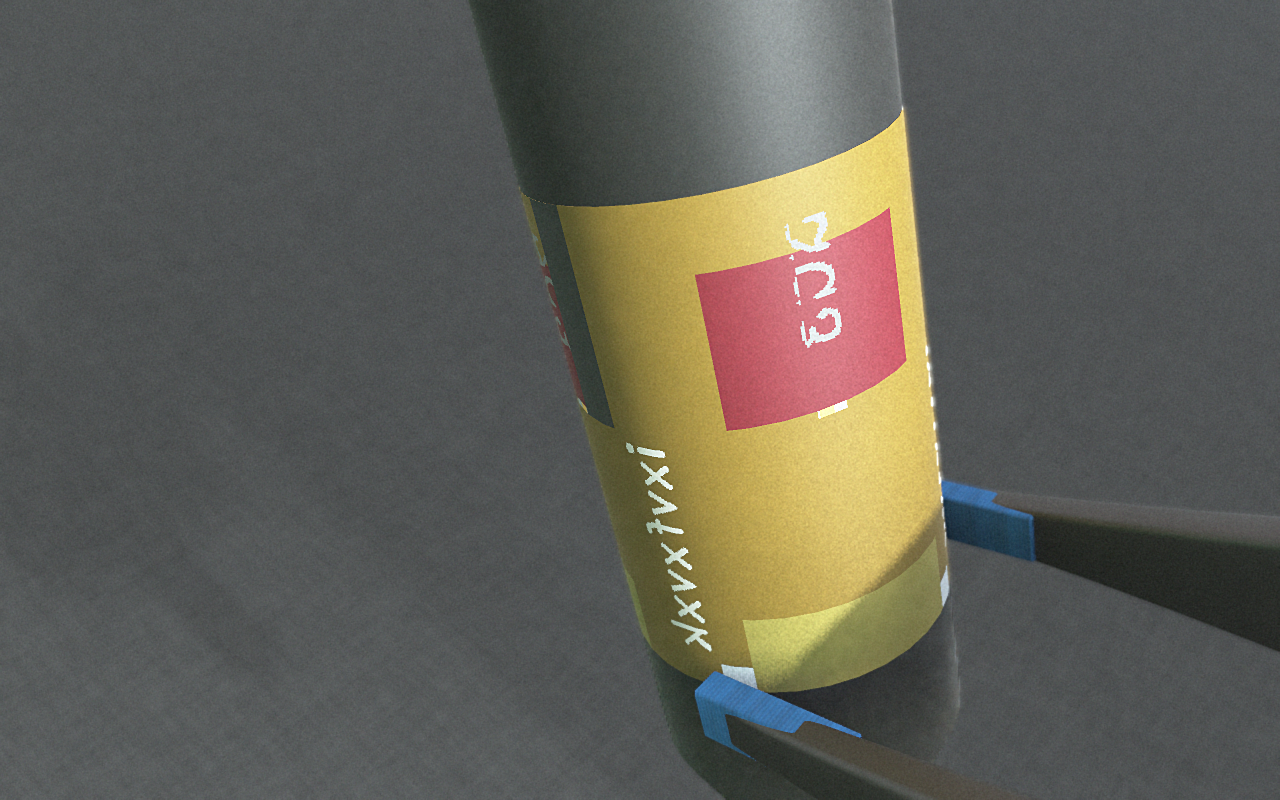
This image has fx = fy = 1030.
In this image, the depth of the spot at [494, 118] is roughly 1.4 metres.
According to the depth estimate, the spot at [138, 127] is 1.3 metres from the camera.
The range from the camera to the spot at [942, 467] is 0.9 metres.
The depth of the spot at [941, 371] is 1.0 metres.
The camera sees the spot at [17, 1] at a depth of 1.7 metres.
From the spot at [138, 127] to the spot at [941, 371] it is 1.0 metres.
